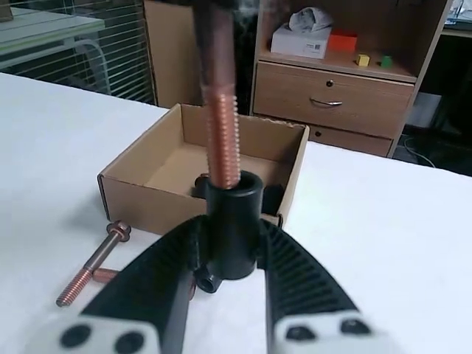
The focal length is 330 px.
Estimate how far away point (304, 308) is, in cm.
8.3
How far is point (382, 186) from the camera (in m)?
0.360
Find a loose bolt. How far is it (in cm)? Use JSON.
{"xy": [92, 266], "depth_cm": 24.0}
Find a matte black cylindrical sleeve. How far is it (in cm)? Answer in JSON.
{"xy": [234, 214], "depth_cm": 11.0}
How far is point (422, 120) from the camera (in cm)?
187.5
